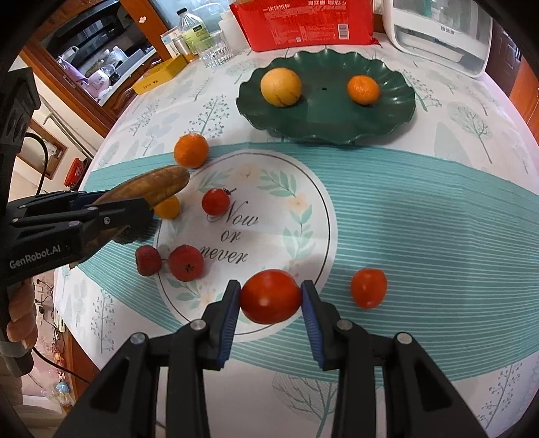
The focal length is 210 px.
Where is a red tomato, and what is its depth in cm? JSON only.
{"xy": [270, 297], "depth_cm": 10.7}
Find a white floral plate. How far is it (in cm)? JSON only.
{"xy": [279, 221], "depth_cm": 18.9}
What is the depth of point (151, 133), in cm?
32.3
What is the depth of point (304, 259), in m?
0.171
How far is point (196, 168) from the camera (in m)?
0.243
